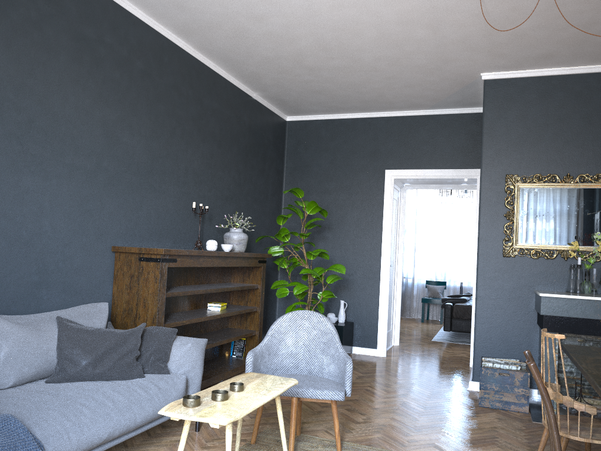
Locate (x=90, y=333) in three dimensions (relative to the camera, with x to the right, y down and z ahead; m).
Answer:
(-1.17, 0.56, 2.91)

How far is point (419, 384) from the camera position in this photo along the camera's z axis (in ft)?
16.3

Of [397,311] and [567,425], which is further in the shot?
[397,311]

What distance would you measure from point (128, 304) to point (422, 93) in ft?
12.4

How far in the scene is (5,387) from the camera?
2.63m

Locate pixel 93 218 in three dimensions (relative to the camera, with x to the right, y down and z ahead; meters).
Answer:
(-1.46, -0.11, 3.66)

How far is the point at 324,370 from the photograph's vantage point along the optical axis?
3.33 metres

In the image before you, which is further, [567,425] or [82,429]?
[567,425]

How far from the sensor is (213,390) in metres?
2.23

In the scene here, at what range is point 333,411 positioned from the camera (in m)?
3.15

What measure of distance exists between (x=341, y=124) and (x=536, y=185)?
2693 mm

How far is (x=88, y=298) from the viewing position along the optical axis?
12.0ft

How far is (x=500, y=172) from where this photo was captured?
4899 mm

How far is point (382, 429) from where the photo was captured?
3.61m

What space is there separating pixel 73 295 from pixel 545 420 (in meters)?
2.97

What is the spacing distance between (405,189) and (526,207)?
8.50ft

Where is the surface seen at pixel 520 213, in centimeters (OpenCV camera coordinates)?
(203, -19, 480)

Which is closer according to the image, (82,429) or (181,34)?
(82,429)

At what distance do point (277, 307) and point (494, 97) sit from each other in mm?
3647

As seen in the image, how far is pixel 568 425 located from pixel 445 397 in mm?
2069

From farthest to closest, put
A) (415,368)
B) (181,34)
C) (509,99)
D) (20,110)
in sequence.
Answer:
1. (415,368)
2. (509,99)
3. (181,34)
4. (20,110)

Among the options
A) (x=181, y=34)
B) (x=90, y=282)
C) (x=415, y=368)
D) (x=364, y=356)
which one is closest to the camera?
(x=90, y=282)

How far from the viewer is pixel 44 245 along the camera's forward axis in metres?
3.27
